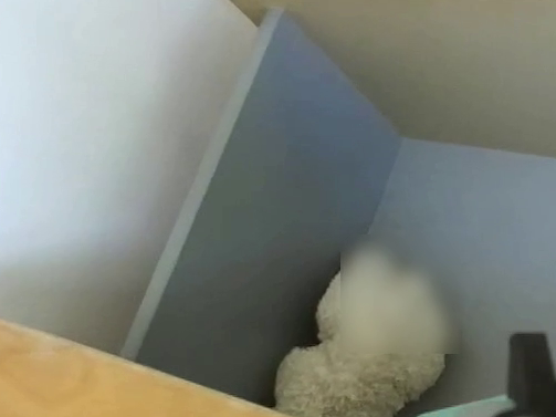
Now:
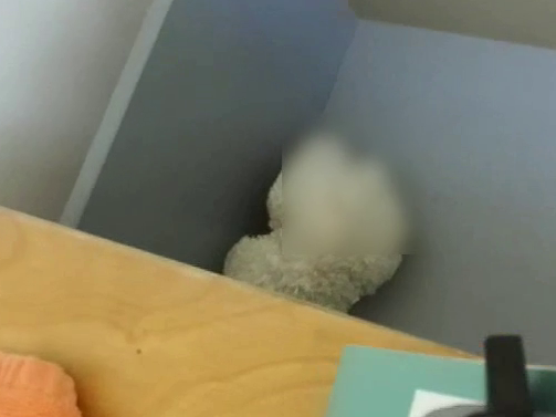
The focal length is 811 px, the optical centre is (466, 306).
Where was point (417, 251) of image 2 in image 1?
[459, 356]
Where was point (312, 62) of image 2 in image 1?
[359, 180]
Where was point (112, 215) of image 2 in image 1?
[172, 335]
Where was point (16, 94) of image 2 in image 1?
[90, 225]
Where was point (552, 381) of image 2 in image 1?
moved
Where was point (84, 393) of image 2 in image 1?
out of view
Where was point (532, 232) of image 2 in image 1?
out of view
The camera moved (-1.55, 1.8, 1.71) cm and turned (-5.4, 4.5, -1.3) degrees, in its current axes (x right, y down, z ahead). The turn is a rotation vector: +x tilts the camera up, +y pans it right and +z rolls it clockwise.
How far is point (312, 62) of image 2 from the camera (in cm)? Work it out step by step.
Same point in image 1: (359, 180)
Lens distortion: small
With the camera's turn undone = (359, 180) rotated by (5.4, -4.5, 1.3) degrees = (294, 95)
Shift in y = 95 - 62 = 33 px
Pixels from centre = 95 - 306 = -211 px
Depth = (focal length * move down - pixels from centre * move ahead) / shift = (811 * 1.8 - (-211) * 1.71) / 33 = (1459.8 - (-360.81)) / 33 = 1820.61 / 33 = 55.2 cm
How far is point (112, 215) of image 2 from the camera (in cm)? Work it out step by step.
Same point in image 1: (172, 335)
Lens distortion: small
With the camera's turn undone = (172, 335) rotated by (5.4, -4.5, 1.3) degrees = (97, 251)
Shift in y = 251 - 215 = 36 px
Pixels from centre = 251 - 306 = -55 px
Depth = (focal length * move down - pixels from centre * move ahead) / shift = (811 * 1.8 - (-55) * 1.71) / 36 = (1459.8 - (-94.05)) / 36 = 1553.85 / 36 = 43.2 cm
